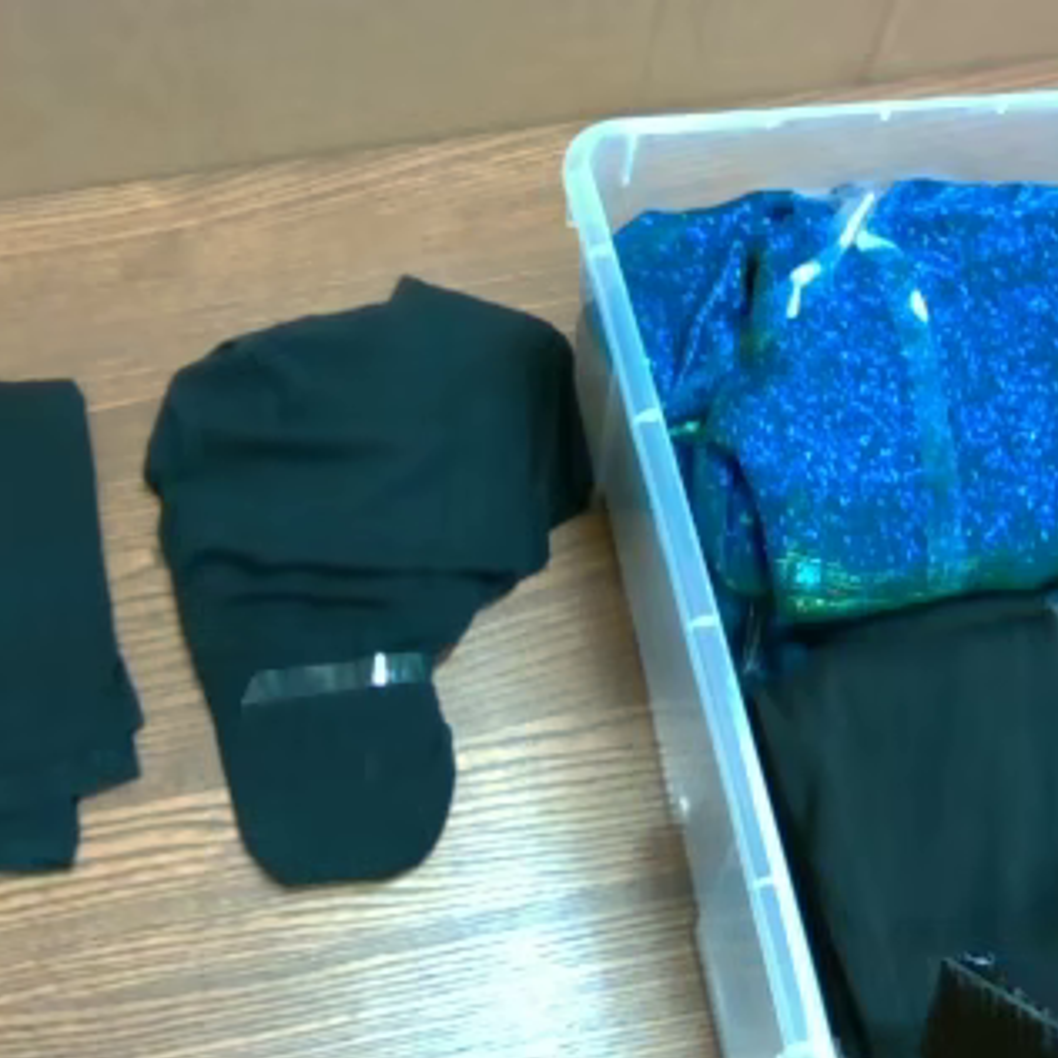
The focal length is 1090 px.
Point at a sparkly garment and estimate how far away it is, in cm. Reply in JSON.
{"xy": [935, 400], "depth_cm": 38.1}
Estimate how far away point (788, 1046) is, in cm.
27.4
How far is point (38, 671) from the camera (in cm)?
45.3
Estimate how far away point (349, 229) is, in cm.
60.6
